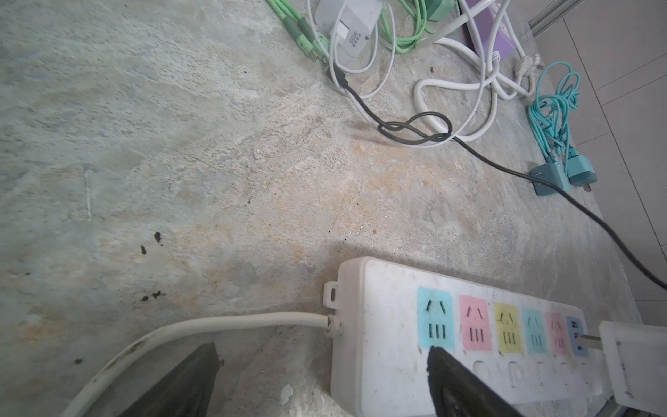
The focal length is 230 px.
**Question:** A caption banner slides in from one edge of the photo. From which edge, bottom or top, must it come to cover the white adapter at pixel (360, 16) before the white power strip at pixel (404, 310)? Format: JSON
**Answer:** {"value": "top"}

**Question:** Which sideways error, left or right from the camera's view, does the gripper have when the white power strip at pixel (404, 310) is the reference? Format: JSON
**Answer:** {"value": "left"}

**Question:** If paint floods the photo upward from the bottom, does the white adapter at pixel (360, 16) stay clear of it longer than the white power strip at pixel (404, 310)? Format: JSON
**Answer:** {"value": "yes"}

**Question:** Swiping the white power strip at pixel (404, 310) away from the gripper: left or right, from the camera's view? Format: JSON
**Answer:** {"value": "right"}

